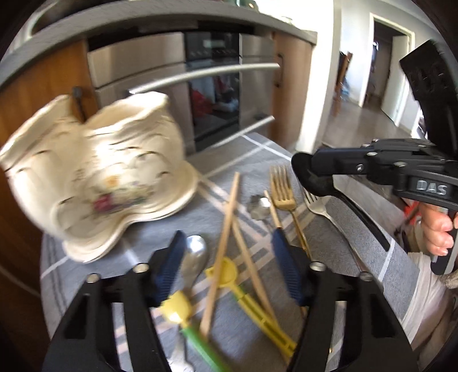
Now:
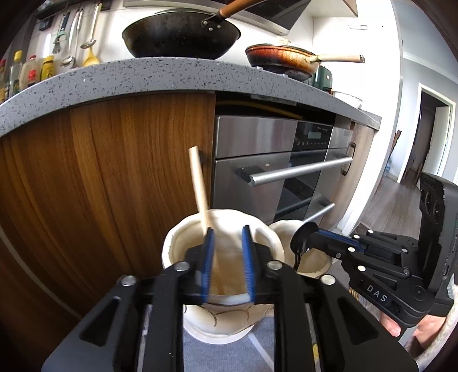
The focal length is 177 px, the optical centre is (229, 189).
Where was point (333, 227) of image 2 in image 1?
[291, 149]
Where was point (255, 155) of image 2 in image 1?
[140, 73]
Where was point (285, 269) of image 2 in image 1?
on the gripper
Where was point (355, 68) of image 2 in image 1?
out of view
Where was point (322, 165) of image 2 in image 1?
[230, 68]
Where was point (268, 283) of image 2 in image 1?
on the gripper
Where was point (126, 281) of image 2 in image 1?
on the gripper
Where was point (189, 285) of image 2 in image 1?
on the gripper
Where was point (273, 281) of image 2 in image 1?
on the gripper
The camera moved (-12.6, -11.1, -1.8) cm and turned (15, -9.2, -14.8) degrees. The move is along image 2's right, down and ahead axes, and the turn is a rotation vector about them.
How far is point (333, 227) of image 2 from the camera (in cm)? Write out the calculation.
Match in image 1: (291, 149)
Lens distortion: too large to triangulate
Estimated depth ≈ 105.8 cm
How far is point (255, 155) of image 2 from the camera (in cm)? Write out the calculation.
Match in image 1: (140, 73)
Lens distortion: too large to triangulate
Estimated depth ≈ 34.5 cm
